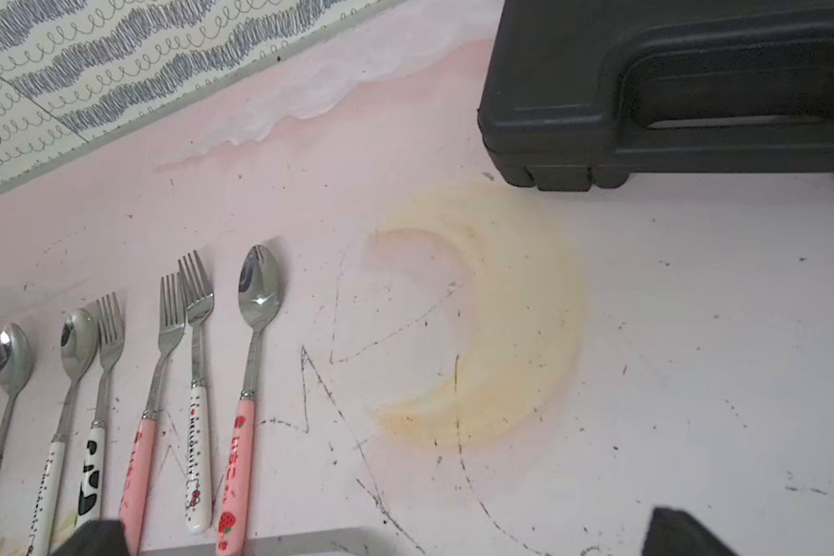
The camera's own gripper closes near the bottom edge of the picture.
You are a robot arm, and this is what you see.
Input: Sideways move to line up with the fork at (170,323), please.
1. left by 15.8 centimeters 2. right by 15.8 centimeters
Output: 1. left by 15.8 centimeters
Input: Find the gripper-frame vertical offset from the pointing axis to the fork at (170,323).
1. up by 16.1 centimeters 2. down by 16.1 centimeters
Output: 2. down by 16.1 centimeters
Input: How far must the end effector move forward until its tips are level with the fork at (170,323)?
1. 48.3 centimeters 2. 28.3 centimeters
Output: 2. 28.3 centimeters
